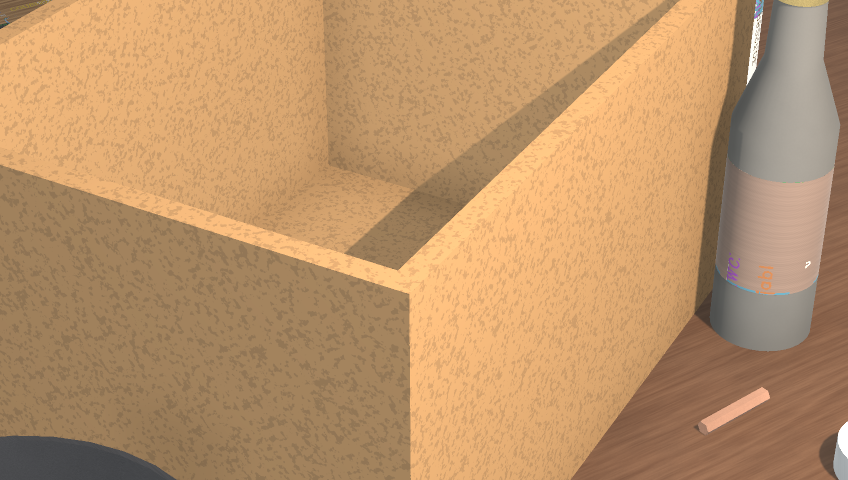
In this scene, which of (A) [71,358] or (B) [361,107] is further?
(B) [361,107]

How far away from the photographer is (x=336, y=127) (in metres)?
1.153

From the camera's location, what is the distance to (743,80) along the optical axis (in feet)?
3.233

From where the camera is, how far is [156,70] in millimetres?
963

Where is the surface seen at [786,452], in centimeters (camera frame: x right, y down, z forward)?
(19.7, 11.5, 91.4)

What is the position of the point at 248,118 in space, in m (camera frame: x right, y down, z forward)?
(-0.111, -0.077, 1.064)

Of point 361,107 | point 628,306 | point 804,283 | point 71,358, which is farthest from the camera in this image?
point 361,107

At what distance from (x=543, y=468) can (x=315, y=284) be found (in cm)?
22.6

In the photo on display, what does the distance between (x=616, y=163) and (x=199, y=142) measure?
303 mm

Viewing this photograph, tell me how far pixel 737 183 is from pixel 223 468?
353 millimetres

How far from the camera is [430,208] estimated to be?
44.25 inches

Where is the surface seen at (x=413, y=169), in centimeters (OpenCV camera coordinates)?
(-0.7, -4.8, 113.7)

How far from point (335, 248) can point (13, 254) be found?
1.130 feet

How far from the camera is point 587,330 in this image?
2.803ft

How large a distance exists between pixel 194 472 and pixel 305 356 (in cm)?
11.0

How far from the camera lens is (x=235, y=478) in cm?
76.0

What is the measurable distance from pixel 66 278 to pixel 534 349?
21.8 cm

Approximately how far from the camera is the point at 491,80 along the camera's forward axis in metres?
1.069

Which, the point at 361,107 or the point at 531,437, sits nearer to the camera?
the point at 531,437

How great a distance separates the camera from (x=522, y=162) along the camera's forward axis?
2.424ft

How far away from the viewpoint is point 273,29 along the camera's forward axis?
1.062 meters

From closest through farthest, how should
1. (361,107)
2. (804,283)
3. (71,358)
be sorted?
(71,358), (804,283), (361,107)
